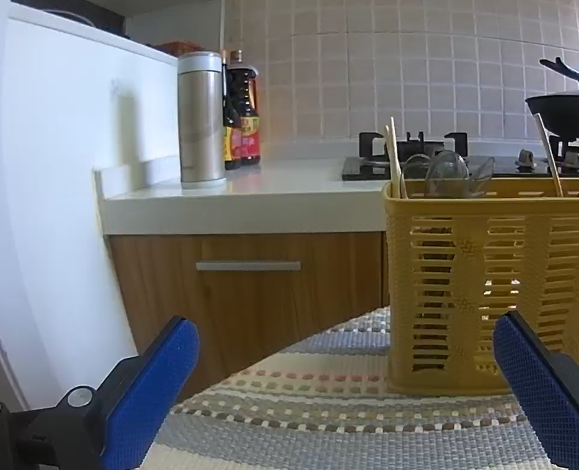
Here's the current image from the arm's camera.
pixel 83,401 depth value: 7.1 centimetres
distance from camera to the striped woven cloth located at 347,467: 18.9 centimetres
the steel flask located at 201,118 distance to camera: 51.3 centimetres
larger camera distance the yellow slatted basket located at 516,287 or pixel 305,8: pixel 305,8
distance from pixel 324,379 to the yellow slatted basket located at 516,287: 16.0 centimetres
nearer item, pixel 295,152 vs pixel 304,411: pixel 304,411
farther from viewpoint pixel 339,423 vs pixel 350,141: pixel 350,141
